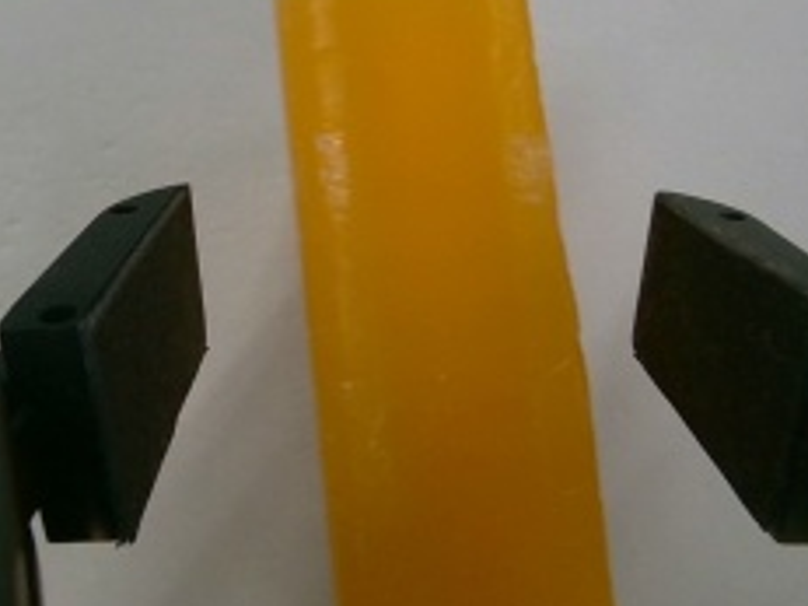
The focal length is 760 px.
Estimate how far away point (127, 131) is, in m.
0.152
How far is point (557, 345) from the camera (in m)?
0.082
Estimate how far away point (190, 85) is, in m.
0.154
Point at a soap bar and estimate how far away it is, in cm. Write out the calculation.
Location: (449, 373)
Edges: (312, 329), (572, 302)
Apparent size = √((572 − 312)² + (329 − 302)²) = 261 px
Real size ≈ 2.9 cm
Distance from the camera = focal length × real size / apparent size = 760 × 2.9 / 261 = 8.4 cm
